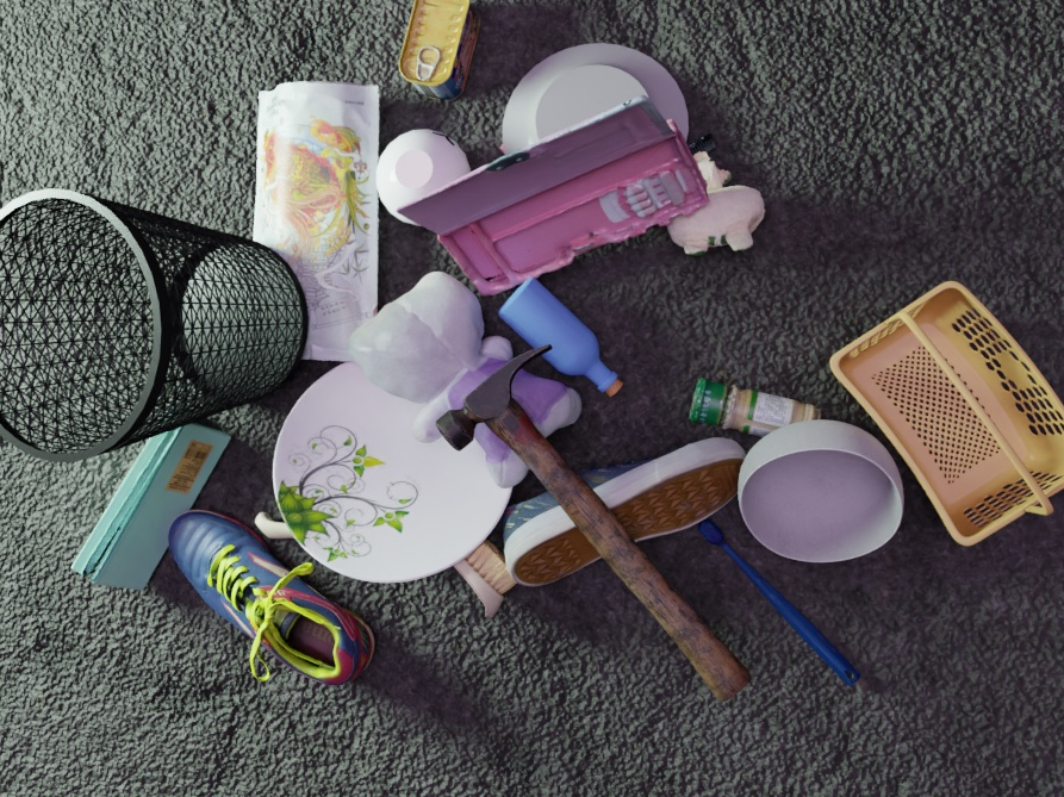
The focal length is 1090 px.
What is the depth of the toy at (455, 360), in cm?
100.1
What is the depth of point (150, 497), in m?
1.046
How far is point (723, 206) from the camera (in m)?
0.963
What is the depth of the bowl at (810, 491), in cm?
93.4
